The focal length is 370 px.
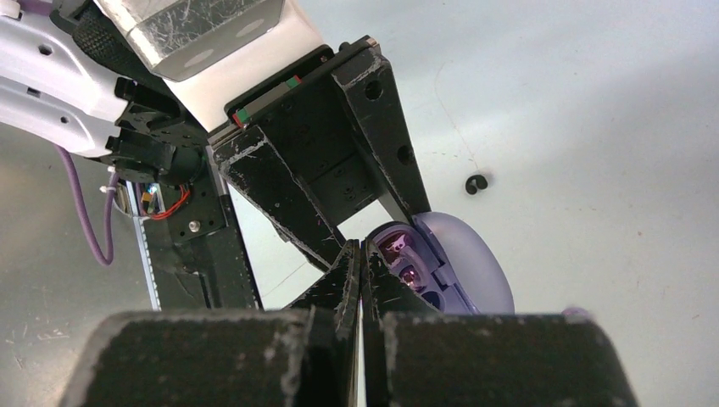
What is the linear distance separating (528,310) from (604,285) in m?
0.093

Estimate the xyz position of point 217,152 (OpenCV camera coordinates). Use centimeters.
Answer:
(-5.3, -1.9, 13.3)

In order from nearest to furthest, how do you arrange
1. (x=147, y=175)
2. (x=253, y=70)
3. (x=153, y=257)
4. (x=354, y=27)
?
(x=253, y=70) < (x=147, y=175) < (x=153, y=257) < (x=354, y=27)

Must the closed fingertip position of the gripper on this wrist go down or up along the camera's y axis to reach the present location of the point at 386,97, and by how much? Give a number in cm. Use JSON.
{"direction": "up", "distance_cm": 5.9}

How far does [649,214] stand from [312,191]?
0.450 m

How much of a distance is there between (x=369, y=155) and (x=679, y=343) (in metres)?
0.460

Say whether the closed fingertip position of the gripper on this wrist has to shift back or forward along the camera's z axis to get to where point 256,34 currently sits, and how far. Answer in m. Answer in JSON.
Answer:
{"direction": "back", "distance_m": 0.024}

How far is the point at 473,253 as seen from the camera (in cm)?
14.8

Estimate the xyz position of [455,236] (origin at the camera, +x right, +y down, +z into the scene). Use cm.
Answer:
(3.8, 1.3, 15.0)

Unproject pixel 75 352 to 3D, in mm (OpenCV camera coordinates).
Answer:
(-358, 183, 449)

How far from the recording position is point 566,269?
0.426m

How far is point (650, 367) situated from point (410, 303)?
468 millimetres

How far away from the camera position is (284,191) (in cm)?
14.5

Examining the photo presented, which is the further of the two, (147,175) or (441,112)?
(441,112)

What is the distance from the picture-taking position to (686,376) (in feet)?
1.294

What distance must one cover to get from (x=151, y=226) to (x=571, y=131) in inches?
21.73

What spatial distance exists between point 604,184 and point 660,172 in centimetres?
6.9

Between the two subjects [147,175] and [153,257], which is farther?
[153,257]

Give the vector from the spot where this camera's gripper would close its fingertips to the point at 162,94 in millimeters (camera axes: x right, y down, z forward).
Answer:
(-130, -89, 87)

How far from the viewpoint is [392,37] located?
0.503m

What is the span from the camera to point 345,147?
0.164 m

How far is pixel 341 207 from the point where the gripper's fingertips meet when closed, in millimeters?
38

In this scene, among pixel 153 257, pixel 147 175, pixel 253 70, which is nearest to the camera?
pixel 253 70

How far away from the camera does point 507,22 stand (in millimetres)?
494

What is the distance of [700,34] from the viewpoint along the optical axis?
470mm

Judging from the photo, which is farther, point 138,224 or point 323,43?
point 138,224

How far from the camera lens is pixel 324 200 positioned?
0.175 m
